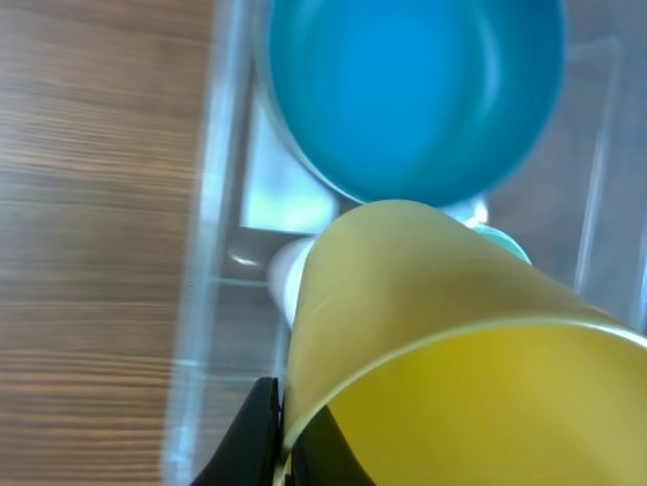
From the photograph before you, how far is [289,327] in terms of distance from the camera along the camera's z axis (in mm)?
342

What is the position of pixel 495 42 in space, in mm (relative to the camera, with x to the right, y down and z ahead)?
(132, -155, 347)

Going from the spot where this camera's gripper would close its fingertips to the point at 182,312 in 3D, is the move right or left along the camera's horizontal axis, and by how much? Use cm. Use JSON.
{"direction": "left", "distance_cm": 9.5}

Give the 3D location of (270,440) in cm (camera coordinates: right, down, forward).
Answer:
(-0.9, 3.1, 6.9)

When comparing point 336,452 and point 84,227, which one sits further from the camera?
point 84,227

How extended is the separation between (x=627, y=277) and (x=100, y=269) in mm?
492

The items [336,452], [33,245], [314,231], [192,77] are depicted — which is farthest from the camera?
[314,231]

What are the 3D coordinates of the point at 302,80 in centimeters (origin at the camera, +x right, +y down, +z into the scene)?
(-1.6, -11.9, 32.0)

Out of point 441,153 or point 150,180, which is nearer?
point 150,180

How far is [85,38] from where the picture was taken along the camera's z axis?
0.279 meters

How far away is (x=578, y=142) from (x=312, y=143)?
0.898ft

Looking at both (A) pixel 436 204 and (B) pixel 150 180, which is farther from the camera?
(A) pixel 436 204

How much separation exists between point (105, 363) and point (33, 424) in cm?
6.2

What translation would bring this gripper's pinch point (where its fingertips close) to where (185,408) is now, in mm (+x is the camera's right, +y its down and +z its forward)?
(-95, 89, 224)

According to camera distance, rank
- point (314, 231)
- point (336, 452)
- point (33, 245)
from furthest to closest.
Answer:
point (314, 231), point (33, 245), point (336, 452)

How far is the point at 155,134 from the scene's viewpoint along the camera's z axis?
0.299 metres

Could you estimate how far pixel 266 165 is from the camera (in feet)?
1.071

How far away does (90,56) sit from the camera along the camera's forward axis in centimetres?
28.1

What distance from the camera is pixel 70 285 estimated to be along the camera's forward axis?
0.286 metres

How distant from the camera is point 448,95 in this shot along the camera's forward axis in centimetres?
35.6

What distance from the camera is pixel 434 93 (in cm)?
35.3

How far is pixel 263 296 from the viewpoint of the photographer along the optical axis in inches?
13.09

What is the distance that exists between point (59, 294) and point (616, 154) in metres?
0.507

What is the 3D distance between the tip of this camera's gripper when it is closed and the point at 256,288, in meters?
0.240

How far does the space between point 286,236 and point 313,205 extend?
32 millimetres

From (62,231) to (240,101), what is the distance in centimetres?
15.4

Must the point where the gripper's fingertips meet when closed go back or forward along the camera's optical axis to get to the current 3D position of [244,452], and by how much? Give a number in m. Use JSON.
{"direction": "back", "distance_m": 0.033}
